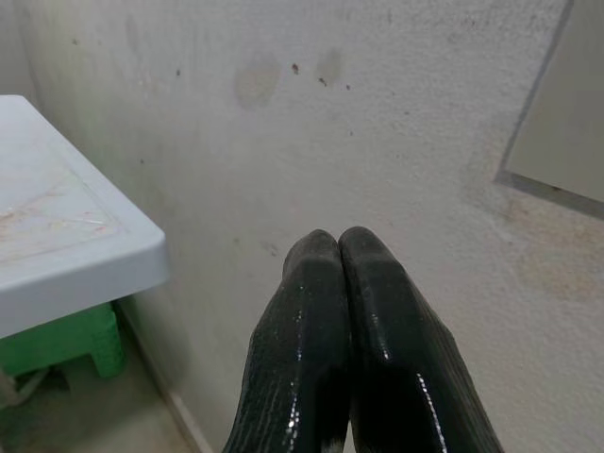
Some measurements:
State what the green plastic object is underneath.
The white table
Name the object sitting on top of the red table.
The table is white, not red, and no object is visible on it.
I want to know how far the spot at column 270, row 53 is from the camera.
336 mm
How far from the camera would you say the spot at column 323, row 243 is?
87 mm
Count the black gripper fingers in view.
Two
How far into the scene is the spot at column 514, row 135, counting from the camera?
196 mm
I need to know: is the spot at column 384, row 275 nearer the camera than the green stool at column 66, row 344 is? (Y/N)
Y
